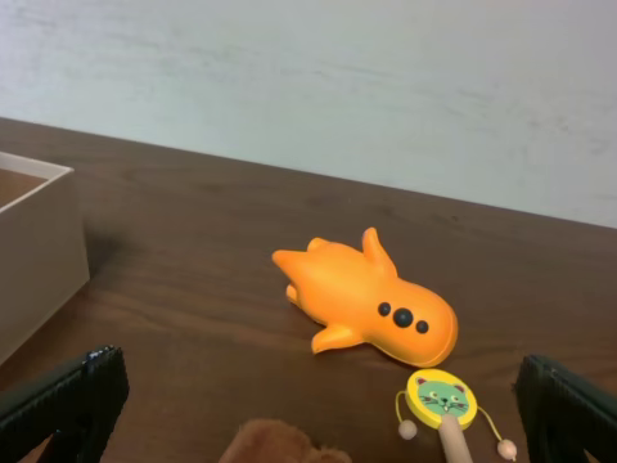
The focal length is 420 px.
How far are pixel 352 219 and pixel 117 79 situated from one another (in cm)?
37.6

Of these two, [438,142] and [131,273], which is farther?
[438,142]

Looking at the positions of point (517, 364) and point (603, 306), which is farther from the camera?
point (603, 306)

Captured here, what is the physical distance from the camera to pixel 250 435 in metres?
0.197

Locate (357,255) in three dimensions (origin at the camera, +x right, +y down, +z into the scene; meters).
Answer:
(0.040, 0.019, 0.333)

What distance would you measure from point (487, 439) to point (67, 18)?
654mm

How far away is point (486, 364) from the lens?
1.121ft

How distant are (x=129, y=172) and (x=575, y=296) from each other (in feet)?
1.794

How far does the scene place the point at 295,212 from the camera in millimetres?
510

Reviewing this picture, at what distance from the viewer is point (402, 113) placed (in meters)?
0.571

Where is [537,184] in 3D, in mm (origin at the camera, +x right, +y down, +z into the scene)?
(340, -70, 607)

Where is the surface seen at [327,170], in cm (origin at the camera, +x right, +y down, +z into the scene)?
(2.8, -9.1, 62.1)

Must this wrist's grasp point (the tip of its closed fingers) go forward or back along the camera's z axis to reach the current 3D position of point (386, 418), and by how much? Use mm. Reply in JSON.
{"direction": "forward", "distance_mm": 190}

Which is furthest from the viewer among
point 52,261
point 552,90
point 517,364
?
point 552,90

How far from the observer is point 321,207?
53.1 centimetres

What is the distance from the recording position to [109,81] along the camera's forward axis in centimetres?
57.7

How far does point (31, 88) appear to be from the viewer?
590 mm

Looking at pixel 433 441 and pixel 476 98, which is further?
pixel 476 98

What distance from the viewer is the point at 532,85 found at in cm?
53.9

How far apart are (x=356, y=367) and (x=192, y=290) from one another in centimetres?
15.5

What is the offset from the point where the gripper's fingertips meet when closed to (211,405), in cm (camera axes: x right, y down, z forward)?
(-6.5, 8.0, 17.9)

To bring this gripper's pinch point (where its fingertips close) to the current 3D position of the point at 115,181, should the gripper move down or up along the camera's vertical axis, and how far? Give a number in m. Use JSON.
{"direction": "up", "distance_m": 0.094}

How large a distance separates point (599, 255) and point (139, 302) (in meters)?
0.559

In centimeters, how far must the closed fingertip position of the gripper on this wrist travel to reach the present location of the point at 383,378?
23.8

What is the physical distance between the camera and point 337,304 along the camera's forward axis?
1.048 feet

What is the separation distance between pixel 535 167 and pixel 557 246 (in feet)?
0.407

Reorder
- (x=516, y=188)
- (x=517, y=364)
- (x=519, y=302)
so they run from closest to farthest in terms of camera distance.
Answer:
(x=517, y=364), (x=519, y=302), (x=516, y=188)
